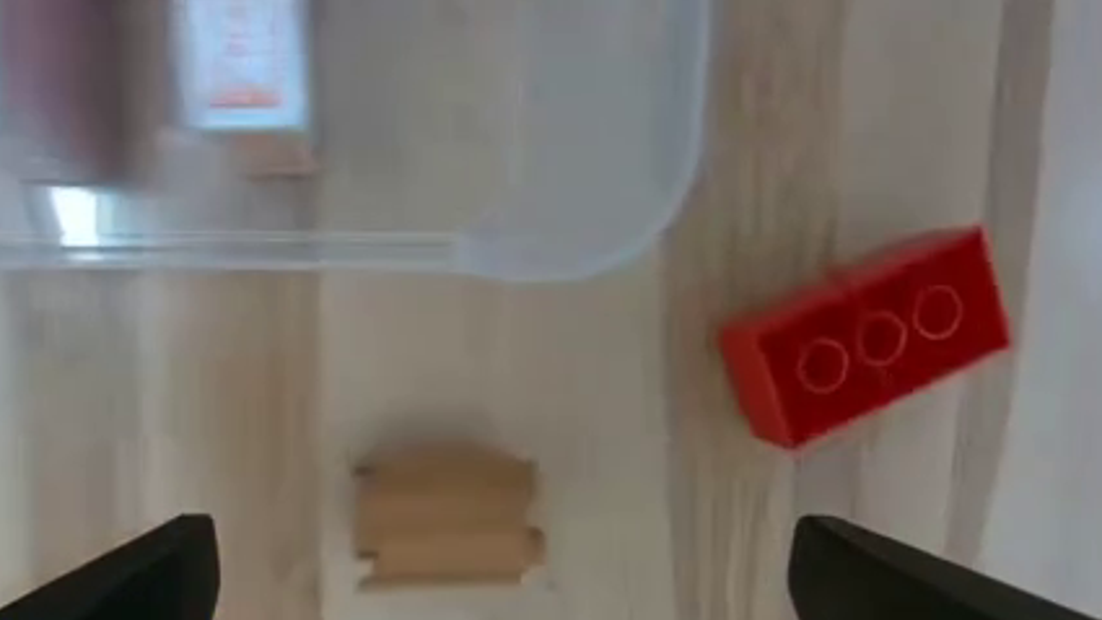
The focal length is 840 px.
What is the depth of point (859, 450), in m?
0.23
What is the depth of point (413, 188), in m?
0.21
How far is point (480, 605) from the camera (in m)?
0.23
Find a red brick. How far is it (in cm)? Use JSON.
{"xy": [869, 335], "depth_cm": 20.7}
